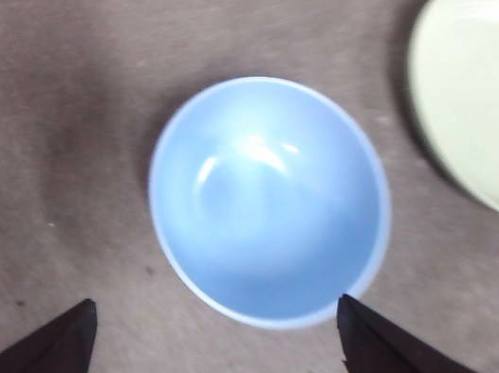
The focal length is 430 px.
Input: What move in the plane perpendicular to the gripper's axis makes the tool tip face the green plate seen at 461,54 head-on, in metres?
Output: 0.192 right, 0.064 up
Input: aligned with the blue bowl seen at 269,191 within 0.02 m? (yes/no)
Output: no
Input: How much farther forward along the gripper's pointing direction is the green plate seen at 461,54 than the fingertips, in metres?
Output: 0.261
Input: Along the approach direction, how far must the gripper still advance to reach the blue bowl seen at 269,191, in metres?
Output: 0.160
